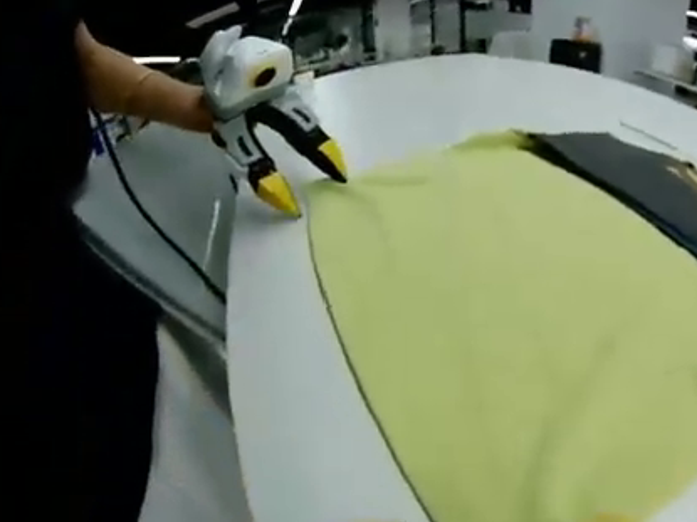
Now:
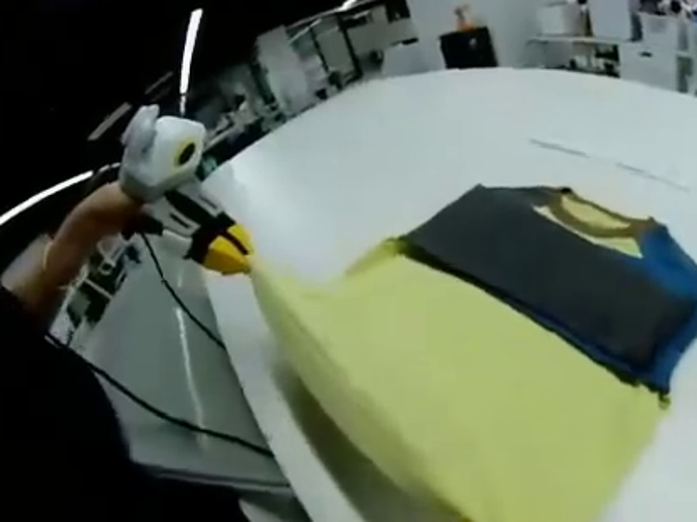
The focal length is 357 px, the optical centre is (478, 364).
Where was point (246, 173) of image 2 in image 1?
[329, 88]
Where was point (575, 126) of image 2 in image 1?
[673, 133]
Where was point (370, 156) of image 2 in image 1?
[460, 95]
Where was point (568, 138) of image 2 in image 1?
[665, 137]
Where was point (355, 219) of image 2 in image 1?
[427, 127]
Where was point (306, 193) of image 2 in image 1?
[384, 105]
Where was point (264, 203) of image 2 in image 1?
[338, 106]
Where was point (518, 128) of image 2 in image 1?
[616, 116]
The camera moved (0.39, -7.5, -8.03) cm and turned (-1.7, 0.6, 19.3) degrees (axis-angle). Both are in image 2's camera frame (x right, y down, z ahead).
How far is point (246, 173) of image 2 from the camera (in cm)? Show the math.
Same point in image 1: (329, 88)
Lens distortion: too large to triangulate
Depth by eye ≈ 88.5 cm
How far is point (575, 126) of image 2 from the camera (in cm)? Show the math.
Same point in image 1: (673, 133)
Lens distortion: too large to triangulate
Depth by eye ≈ 53.8 cm
